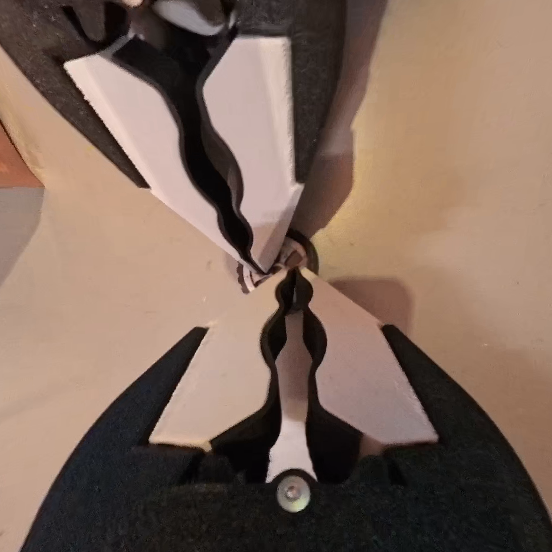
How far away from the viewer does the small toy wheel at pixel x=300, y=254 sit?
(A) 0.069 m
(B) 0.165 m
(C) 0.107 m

B

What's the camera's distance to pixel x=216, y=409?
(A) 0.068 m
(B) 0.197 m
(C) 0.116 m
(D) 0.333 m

A

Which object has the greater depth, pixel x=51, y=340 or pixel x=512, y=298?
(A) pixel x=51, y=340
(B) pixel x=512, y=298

A

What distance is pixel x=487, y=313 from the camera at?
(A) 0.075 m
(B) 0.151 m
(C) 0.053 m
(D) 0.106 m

B

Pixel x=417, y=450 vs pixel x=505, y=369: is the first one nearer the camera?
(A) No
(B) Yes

B

